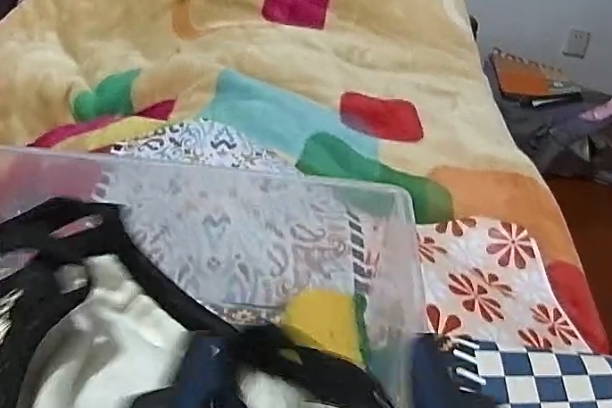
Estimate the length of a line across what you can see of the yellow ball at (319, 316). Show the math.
Physical size ~ 3.1 cm
Opposite edges: (286, 303), (362, 333)
Size in pixels = sqrt((362 - 286)**2 + (333 - 303)**2) = 82 px
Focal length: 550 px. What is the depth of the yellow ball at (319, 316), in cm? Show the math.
Depth = focal length * physical size / size in pixels = 550 * 3.1 / 82 = 20.8 cm
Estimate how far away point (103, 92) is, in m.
0.588
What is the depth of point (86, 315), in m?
0.129
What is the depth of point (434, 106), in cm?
60.1
